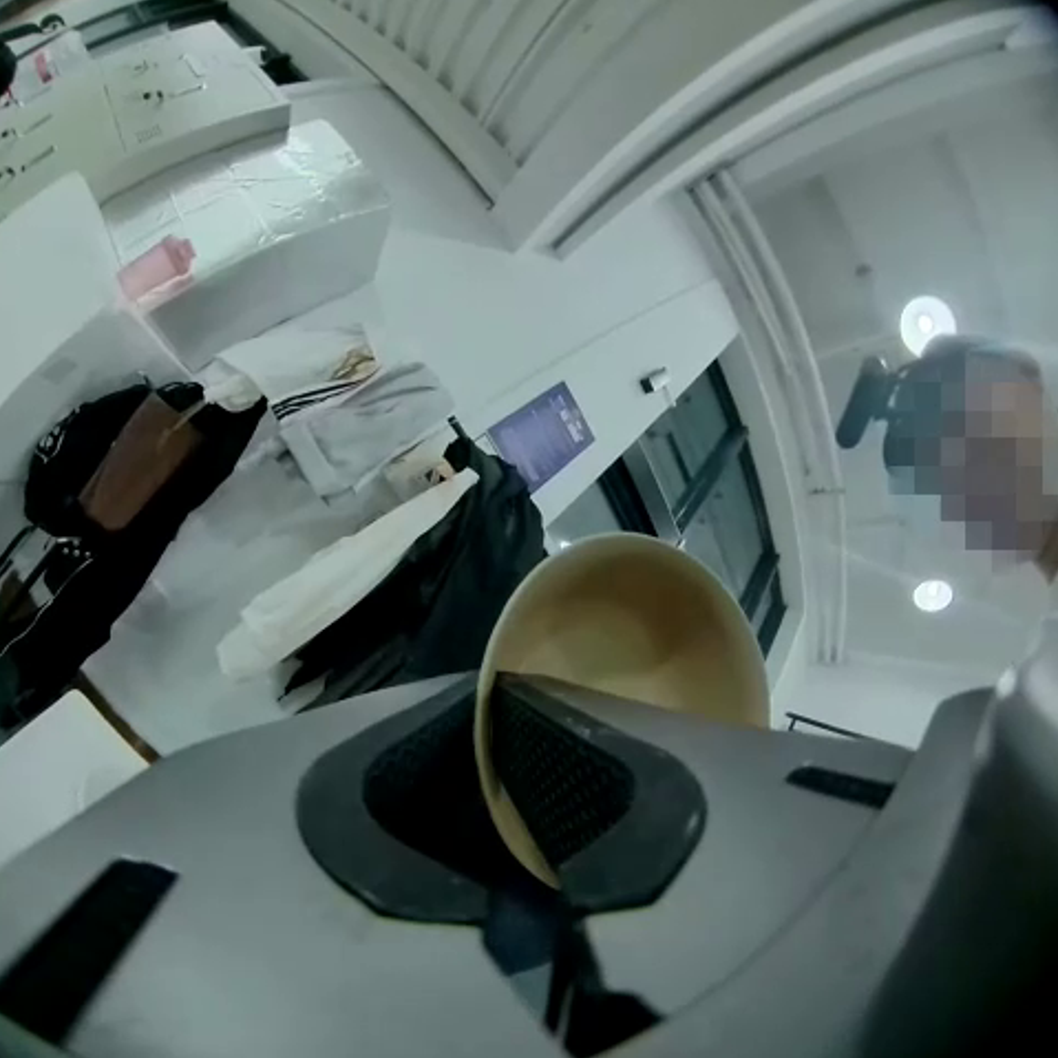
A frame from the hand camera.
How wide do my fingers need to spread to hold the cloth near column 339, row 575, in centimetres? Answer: 11.4 cm
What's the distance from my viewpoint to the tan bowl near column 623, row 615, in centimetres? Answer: 13.4 cm
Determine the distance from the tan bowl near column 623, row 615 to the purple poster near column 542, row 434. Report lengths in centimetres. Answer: 121.2 cm
